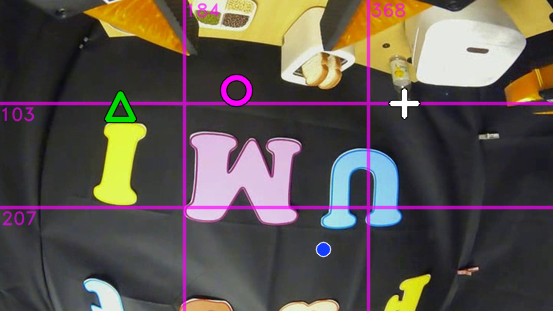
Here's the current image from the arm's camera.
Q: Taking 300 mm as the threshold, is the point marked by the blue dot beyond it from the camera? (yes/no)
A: Yes.
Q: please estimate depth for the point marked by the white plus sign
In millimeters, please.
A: 706
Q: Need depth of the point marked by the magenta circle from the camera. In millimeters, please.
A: 777
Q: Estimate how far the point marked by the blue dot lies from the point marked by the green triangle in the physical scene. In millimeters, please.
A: 890
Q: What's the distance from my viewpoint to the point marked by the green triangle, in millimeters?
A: 698
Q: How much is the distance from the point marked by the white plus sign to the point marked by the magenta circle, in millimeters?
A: 550
